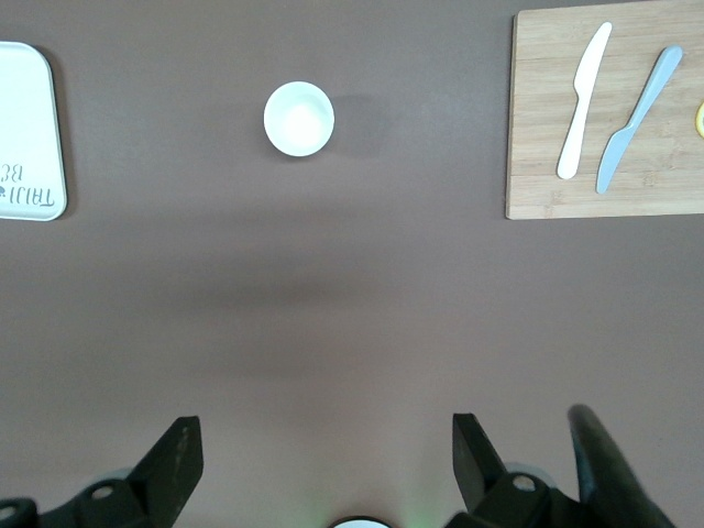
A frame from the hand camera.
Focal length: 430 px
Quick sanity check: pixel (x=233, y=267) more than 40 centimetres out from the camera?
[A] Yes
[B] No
[A] Yes
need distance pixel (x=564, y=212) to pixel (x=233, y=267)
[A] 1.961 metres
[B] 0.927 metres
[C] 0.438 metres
[C] 0.438 metres
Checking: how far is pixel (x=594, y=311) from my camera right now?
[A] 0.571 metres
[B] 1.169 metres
[A] 0.571 metres
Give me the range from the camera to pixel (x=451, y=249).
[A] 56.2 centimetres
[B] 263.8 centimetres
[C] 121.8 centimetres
[A] 56.2 centimetres
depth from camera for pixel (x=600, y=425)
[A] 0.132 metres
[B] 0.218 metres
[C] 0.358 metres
[A] 0.132 metres
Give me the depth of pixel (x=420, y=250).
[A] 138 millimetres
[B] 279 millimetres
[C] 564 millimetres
[C] 564 millimetres
